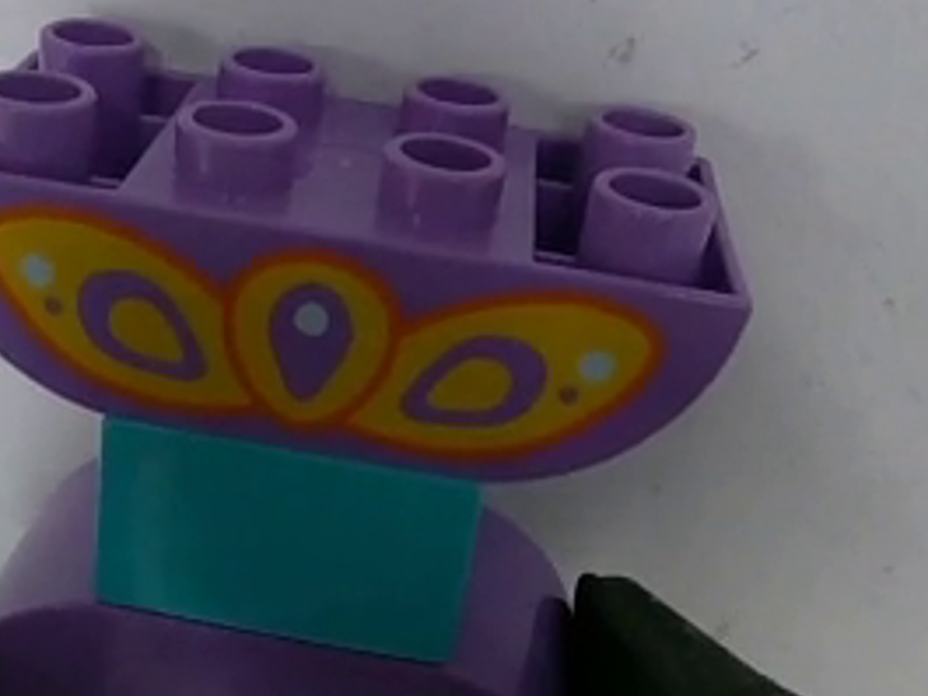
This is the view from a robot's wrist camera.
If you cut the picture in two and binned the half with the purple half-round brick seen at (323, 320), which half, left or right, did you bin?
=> left
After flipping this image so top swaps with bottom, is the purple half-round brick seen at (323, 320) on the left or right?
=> left
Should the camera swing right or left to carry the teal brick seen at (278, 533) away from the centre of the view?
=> right
